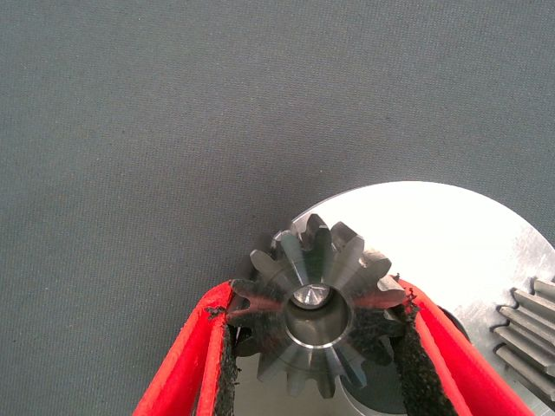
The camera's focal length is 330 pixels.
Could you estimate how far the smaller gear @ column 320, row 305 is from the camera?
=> 0.082 m
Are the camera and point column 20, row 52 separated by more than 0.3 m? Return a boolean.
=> false
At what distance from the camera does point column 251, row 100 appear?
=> 0.127 m
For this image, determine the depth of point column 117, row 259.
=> 0.133 m
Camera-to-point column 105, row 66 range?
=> 0.127 m
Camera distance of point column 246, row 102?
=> 0.127 m
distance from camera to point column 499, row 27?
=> 0.125 m
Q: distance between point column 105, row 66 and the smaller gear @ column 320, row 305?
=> 0.119 m
